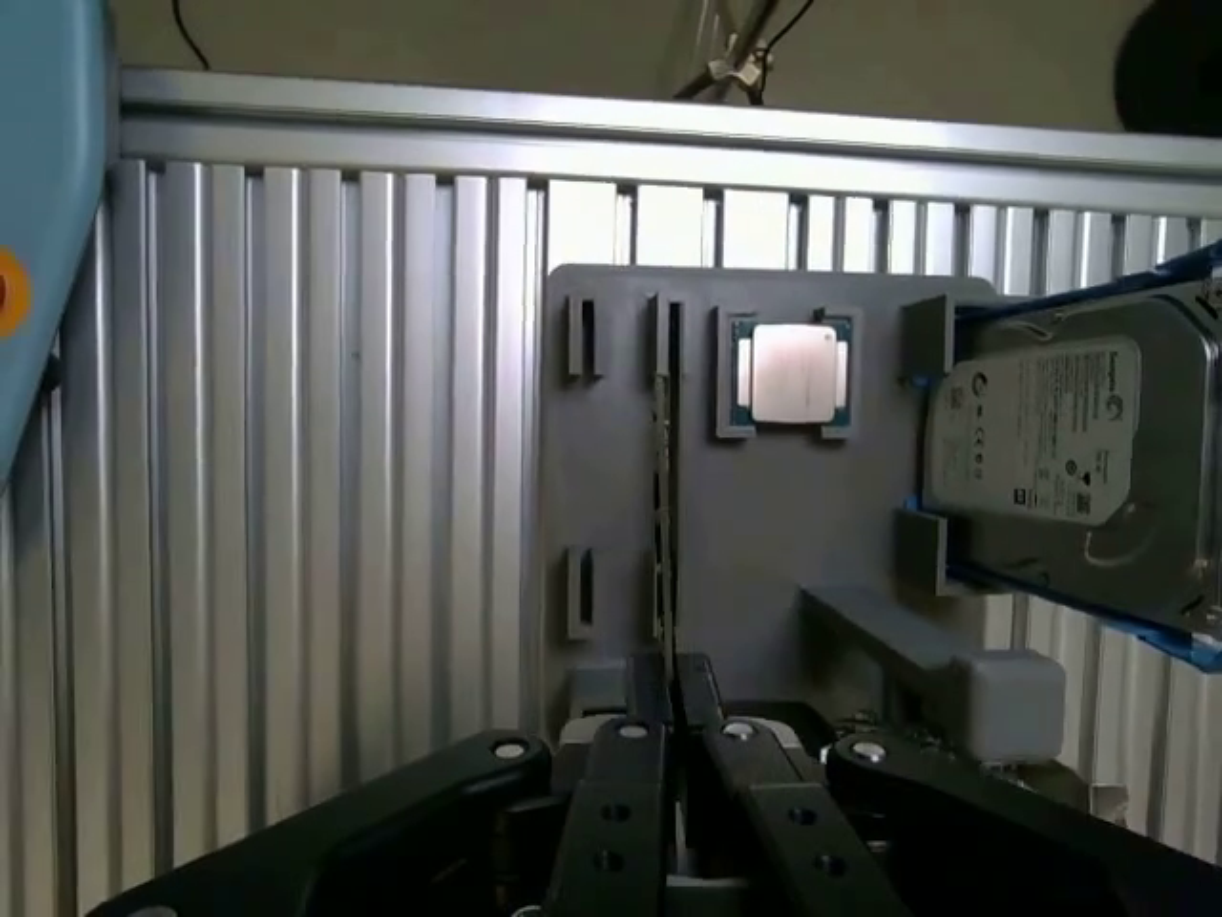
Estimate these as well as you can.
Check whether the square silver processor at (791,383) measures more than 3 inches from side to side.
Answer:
No
